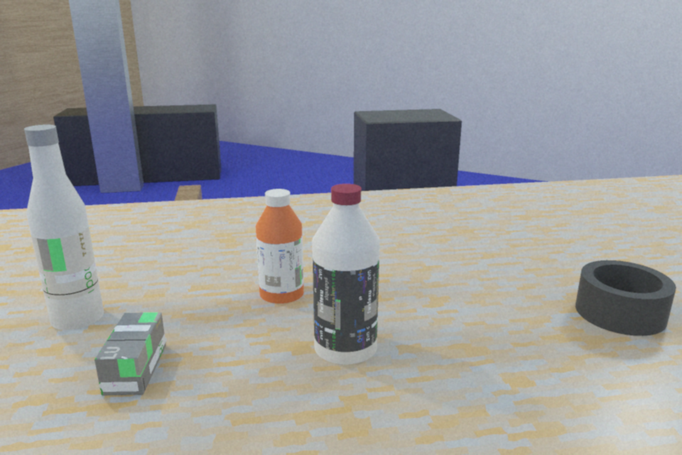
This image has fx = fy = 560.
The box at (131, 354) and the bottle at (345, 281) are 22 cm apart.
The spot at pixel (180, 370) has a depth from the camera of 59 cm.
Seen from the camera, the bottle at (345, 281) lies at a depth of 56 cm.
The distance between the lens and the spot at pixel (141, 436) is 50 cm.
Of the spot at pixel (74, 236) and the box at (131, 354), the more distant from the viewpoint is the spot at pixel (74, 236).
Measured from the camera, the spot at pixel (352, 234) is 55 cm away.
The estimated depth of the spot at pixel (670, 104) from the camera is 301 cm.
The range from the camera to the spot at pixel (339, 317) is 58 cm.
